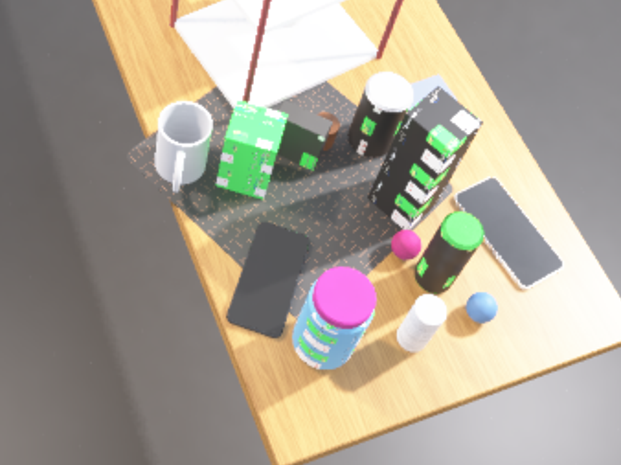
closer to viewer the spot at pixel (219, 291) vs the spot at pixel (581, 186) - the spot at pixel (219, 291)
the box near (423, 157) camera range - 4.0 feet
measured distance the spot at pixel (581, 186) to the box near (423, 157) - 4.0 feet
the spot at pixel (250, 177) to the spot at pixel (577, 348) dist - 1.6 feet
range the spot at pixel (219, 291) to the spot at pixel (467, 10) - 5.0 feet
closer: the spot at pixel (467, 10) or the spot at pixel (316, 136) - the spot at pixel (316, 136)
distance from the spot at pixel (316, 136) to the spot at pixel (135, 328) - 2.7 feet
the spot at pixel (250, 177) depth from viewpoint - 4.3 feet
